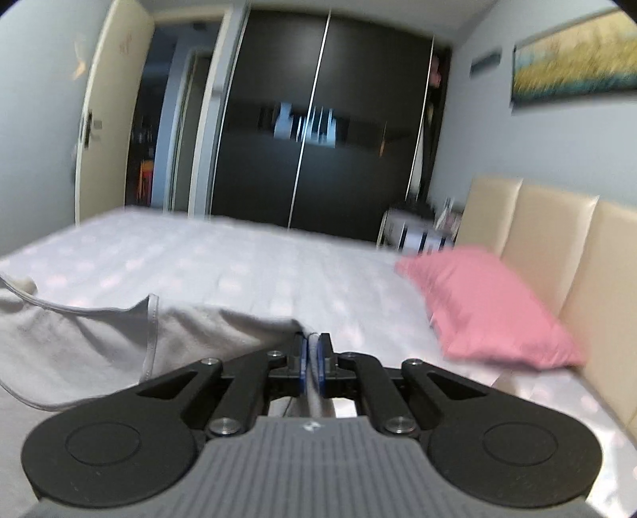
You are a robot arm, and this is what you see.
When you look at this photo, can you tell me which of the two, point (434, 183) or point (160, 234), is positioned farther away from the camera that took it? point (434, 183)
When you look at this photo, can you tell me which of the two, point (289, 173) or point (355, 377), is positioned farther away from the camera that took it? point (289, 173)
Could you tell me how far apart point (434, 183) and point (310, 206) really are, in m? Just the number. 1.13
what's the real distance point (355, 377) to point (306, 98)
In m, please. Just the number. 2.60
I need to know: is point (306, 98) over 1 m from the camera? yep
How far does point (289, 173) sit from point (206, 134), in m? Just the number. 0.82
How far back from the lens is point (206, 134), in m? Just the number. 2.27
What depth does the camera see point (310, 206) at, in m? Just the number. 2.53
